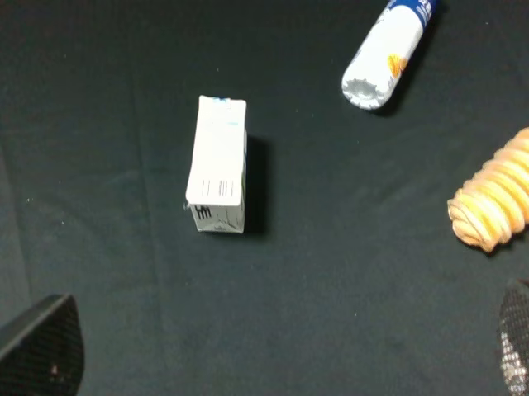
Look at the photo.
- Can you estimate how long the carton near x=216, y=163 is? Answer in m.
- Probably 0.117 m.
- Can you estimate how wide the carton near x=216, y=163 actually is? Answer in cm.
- My estimate is 4.3 cm.
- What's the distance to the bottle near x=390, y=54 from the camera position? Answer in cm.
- 48.6 cm from the camera.
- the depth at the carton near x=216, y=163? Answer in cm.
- Looks like 40.6 cm.
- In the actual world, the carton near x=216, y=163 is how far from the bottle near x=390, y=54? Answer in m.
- That's roughly 0.210 m.
